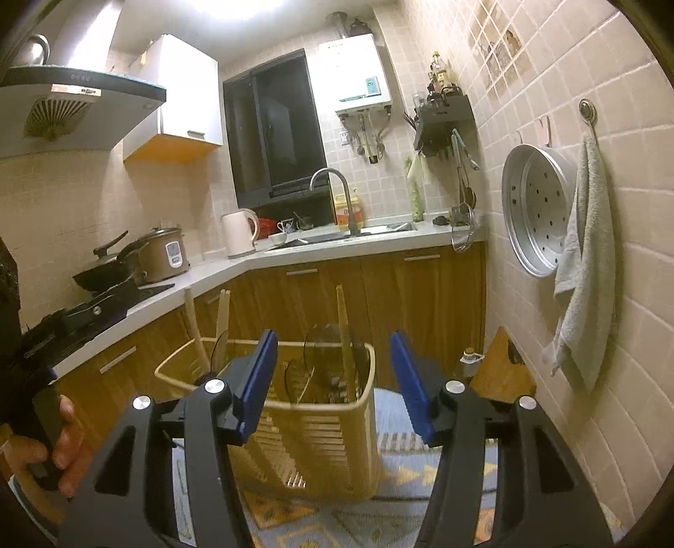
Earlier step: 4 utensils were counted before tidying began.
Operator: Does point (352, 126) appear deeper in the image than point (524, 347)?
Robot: yep
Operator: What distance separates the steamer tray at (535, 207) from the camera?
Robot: 44.4cm
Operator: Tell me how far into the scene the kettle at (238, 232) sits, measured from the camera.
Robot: 125.3cm
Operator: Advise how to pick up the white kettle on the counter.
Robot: Grip its handle and keep it upright.
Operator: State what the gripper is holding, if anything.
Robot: Nothing; its jaws are open.
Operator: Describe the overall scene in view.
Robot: This is a small kitchen with tiled walls, wooden lower cabinets and a pale countertop running around the corner. A stove, a cooker, an electric kettle and a sink are along the counter, and a towel hangs on the right wall. In the foreground, a yellowish plastic basket holding utensils stands on a patterned surface.
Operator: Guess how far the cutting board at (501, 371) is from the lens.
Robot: 66.4cm
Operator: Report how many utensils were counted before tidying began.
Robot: There were 4 utensils counted before tidying began.
